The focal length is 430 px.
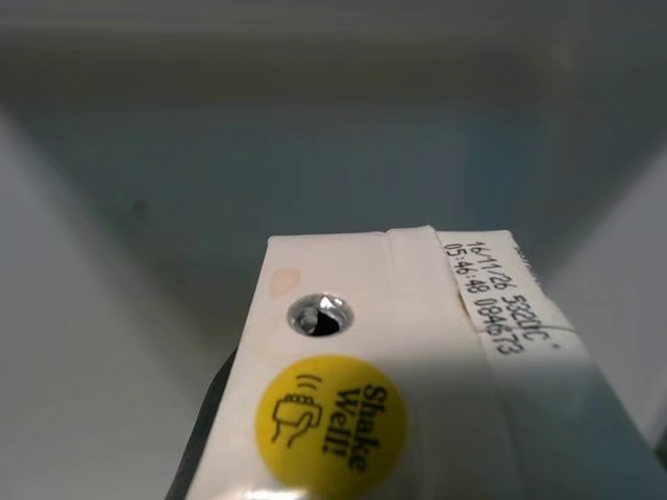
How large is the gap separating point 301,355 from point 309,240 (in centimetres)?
2.2

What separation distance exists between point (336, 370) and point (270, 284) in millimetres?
18

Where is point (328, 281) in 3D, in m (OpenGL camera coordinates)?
(-0.002, -0.005, -0.071)

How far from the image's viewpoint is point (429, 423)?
0.206 feet

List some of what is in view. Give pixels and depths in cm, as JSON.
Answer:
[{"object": "drink carton", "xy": [406, 385], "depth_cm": 6.6}]

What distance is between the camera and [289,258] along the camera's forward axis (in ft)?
0.247

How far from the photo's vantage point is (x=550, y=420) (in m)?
0.062

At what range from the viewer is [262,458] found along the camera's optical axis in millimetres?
60

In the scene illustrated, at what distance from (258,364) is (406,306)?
0.99 inches

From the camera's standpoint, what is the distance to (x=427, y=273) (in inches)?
2.79

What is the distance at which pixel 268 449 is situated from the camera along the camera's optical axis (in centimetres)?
6.1

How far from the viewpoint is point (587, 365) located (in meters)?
0.064

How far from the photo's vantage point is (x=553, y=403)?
63 mm

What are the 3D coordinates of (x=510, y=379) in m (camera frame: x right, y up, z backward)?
(0.026, -0.019, -0.064)

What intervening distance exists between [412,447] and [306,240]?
0.129ft
